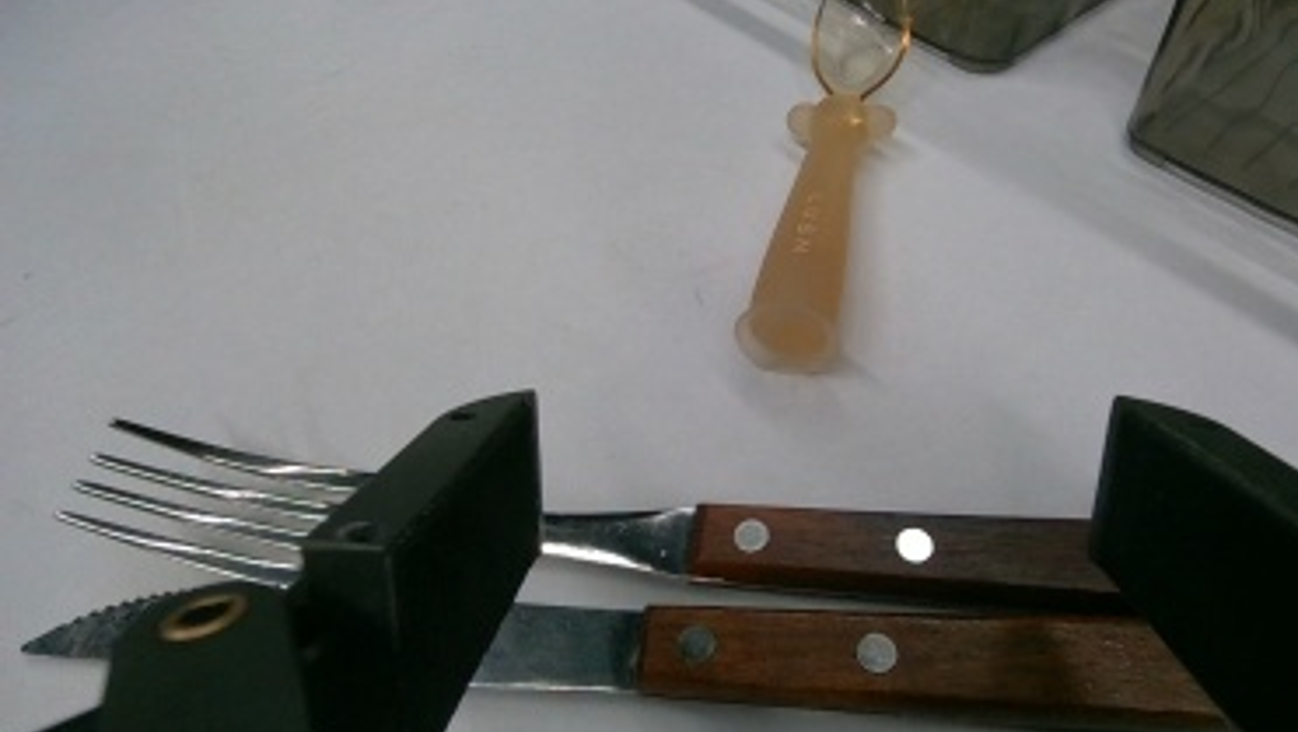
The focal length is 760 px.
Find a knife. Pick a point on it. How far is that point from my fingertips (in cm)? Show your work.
Where the fingertips would meet: at (801, 422), depth: about 11.2 cm
Knife: at (1047, 670), depth: about 11.0 cm
Forward = object depth - fingertip depth = 11.0 - 11.2 = -0.2 cm
Right of the fingertips: about 3.6 cm
Down from the fingertips: about 3.6 cm
Total distance = sqrt(forward^2 + right^2 + down^2) = sqrt((-0.2)^2 + 3.6^2 + 3.6^2) = 5.1 cm
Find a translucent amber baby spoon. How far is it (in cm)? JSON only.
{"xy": [862, 19], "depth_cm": 23.0}
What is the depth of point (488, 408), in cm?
8.6
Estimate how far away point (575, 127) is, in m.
0.21
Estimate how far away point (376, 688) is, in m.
0.06
